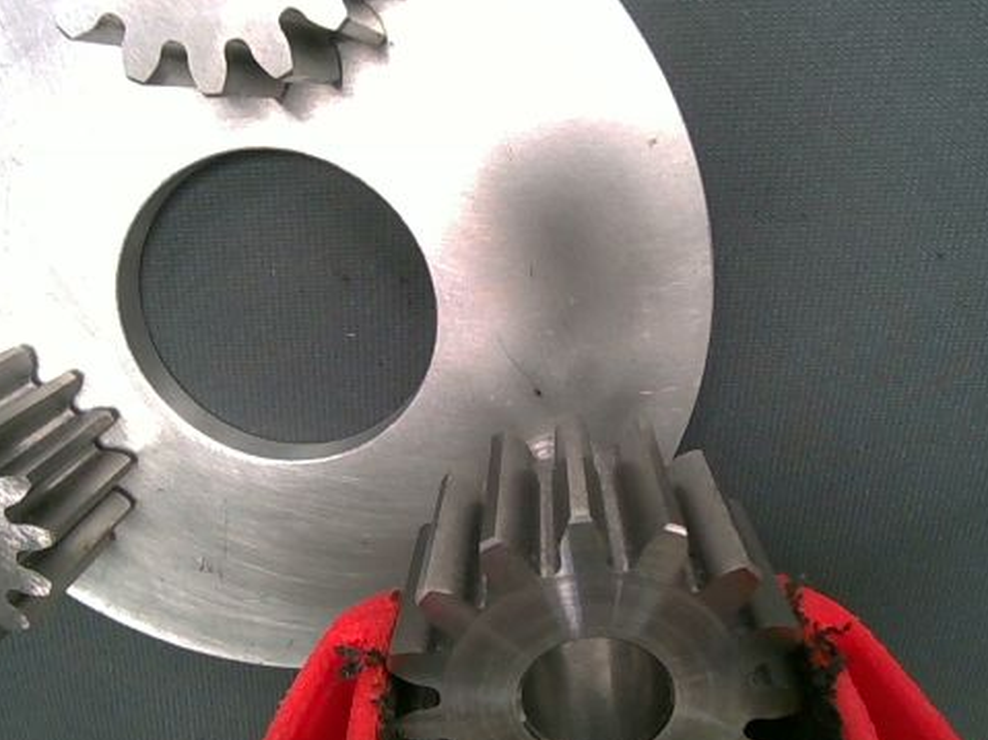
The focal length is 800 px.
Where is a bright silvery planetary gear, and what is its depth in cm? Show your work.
Position in the image: (597, 625)
Edges: (400, 630), (795, 641)
Size in the image = sqrt((795 - 400)^2 + (641 - 630)^2) = 395 px
Real size: about 3.9 cm
Distance = focal length * real size / size in the image = 800 * 3.9 / 395 = 7.9 cm
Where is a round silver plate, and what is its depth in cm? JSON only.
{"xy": [514, 120], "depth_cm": 11.1}
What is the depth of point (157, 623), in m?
0.141
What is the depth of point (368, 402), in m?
0.132
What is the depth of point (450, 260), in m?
0.118
